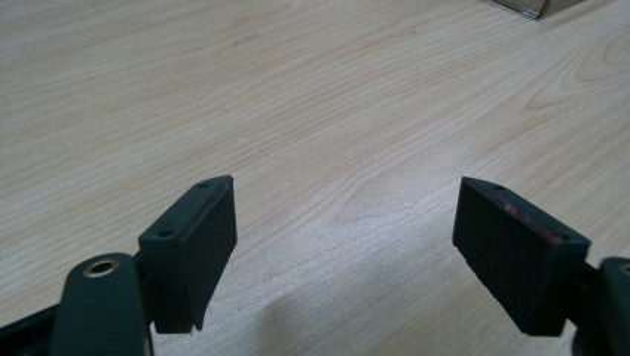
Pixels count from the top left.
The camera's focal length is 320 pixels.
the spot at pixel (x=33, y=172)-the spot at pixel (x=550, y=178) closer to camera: The spot at pixel (x=550, y=178)
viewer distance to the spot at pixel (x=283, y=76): 21.6 centimetres
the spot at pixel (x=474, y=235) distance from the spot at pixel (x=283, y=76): 16.6 centimetres
